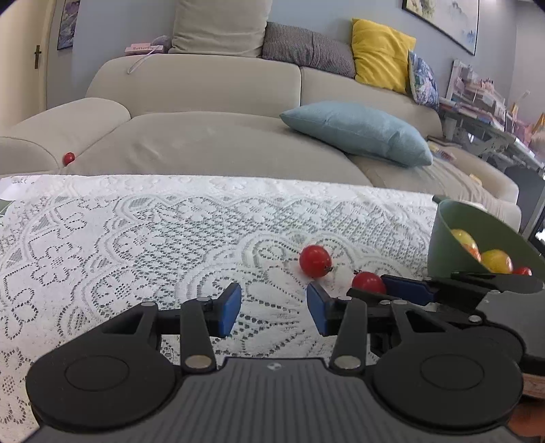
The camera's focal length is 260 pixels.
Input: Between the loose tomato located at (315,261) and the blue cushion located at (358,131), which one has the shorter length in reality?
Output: the loose tomato
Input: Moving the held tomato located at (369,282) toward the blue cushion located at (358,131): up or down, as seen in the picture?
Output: up
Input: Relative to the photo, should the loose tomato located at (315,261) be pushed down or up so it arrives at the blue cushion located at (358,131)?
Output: up
